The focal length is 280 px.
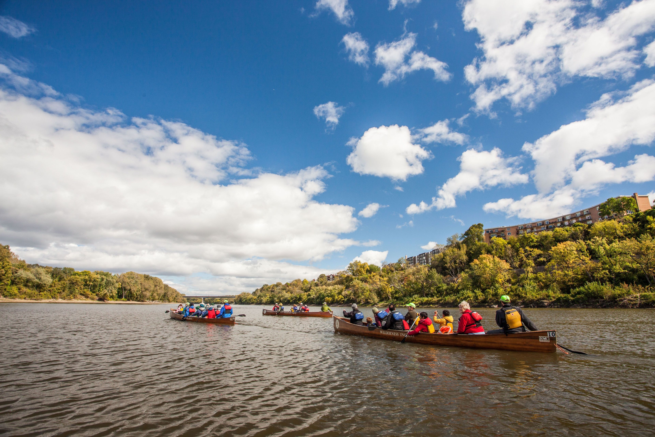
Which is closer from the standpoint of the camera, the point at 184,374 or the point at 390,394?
the point at 390,394

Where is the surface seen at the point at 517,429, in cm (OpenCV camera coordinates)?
(420, 468, 625)

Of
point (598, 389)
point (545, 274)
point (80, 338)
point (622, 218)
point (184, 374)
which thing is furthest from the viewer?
point (622, 218)

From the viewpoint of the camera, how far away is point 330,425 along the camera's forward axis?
6.69 metres

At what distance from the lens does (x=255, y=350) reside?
1692 cm

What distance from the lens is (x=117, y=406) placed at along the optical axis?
790cm

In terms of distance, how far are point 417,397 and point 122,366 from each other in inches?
491

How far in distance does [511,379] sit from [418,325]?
27.2ft

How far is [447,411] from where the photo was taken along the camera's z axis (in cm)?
732

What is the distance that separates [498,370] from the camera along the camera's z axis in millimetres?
11258

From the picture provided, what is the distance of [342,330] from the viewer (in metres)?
24.4

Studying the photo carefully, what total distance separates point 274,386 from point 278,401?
1557 millimetres

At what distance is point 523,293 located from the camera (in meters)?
55.4

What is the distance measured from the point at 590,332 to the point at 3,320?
5375 centimetres

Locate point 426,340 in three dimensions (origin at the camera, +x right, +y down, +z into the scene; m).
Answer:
(6.17, 7.62, 17.58)

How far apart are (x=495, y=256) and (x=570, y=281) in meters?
20.2

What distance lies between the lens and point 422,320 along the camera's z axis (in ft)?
60.4

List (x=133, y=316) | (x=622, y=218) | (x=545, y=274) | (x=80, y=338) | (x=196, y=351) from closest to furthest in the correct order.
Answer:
(x=196, y=351) < (x=80, y=338) < (x=133, y=316) < (x=545, y=274) < (x=622, y=218)

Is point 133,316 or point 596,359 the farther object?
point 133,316

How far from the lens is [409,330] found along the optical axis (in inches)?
731

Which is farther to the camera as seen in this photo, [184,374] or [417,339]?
[417,339]

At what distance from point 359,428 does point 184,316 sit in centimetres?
3628

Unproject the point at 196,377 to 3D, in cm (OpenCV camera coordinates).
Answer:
(-505, 614, 1092)
